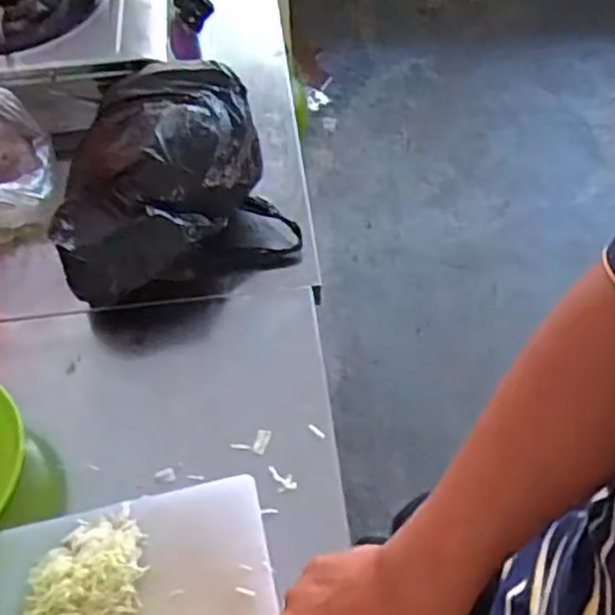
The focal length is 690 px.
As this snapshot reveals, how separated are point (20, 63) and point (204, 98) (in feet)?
0.710

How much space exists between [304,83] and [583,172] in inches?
31.80

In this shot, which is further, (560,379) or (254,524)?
(254,524)

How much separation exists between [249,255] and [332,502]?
259 millimetres

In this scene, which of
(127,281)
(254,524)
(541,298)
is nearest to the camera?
(254,524)

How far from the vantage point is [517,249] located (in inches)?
66.37

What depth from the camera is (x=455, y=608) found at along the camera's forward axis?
390 millimetres

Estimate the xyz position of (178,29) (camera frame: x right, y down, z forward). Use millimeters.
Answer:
(-150, -324, 801)

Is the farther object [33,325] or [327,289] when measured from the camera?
[327,289]

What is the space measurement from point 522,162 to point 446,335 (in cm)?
59.2

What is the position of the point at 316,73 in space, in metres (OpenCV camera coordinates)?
(0.027, -0.684, 2.014)

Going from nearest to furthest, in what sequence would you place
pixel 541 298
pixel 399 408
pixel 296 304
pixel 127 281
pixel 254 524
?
1. pixel 254 524
2. pixel 127 281
3. pixel 296 304
4. pixel 399 408
5. pixel 541 298

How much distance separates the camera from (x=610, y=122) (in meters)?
1.910

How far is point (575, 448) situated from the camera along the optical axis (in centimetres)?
37.9

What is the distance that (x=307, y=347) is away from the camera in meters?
0.643

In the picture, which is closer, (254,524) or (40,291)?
(254,524)

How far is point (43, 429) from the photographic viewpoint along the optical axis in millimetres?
595

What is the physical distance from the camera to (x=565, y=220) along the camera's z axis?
1734mm

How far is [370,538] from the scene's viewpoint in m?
1.255

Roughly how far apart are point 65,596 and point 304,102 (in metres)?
1.645

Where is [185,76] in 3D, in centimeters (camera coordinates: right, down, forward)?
(-12.1, -22.9, 68.3)

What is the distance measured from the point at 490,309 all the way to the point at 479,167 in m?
0.424

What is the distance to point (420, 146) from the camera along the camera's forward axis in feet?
6.013
